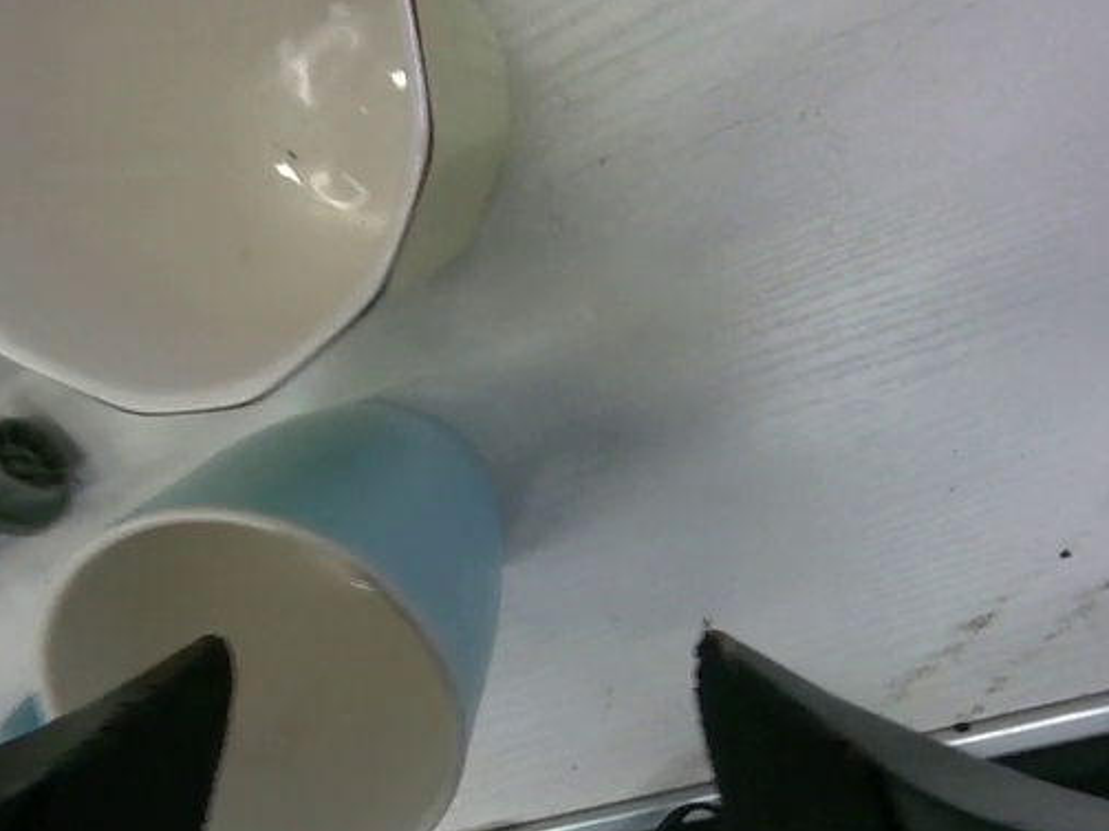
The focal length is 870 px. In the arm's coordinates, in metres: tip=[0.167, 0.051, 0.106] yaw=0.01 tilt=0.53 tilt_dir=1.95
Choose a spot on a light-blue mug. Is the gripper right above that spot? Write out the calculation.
Light-blue mug: at (331, 543)
Going straight down, the gripper lands at: (541, 471)
Error right in the image ≈ -0.021 m
Error up in the image ≈ 0.018 m (as if seen from straight overhead; perspective puts the point's pixel below the landing spot)
Image right, in the arm's axes = (cos(yaw), sin(yaw)) = (cos(0.01), sin(0.01)) = (1.000, 0.010)
Image up, in the arm's axes = (-sin(yaw), cos(yaw)) = (-0.010, 1.000)
Move = error right · image right + error up · image up = -0.021 · (1.000, 0.010) + 0.018 · (-0.010, 1.000) = (-0.021, 0.018) m
Target = tip + move = (0.167, 0.051) + (-0.021, 0.018) = (0.146, 0.069) m
Length of the move = √((-0.021)² + 0.018²) = 0.028 m
Lined up (within 0.02 m)? 0.028 ≥ 0.02, so no
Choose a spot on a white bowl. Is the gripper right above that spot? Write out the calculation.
White bowl: at (159, 190)
Going straight down, the gripper lands at: (541, 471)
Error right in the image ≈ -0.068 m
Error up in the image ≈ 0.072 m
Image right, in the arm's axes = (cos(yaw), sin(yaw)) = (cos(0.01), sin(0.01)) = (1.000, 0.010)
Image up, in the arm's axes = (-sin(yaw), cos(yaw)) = (-0.010, 1.000)
Move = error right · image right + error up · image up = -0.068 · (1.000, 0.010) + 0.072 · (-0.010, 1.000) = (-0.069, 0.071) m
Target = tip + move = (0.167, 0.051) + (-0.069, 0.071) = (0.098, 0.122) m
Length of the move = √((-0.069)² + 0.071²) = 0.099 m
Lined up (within 0.02 m)? 0.099 ≥ 0.02, so no
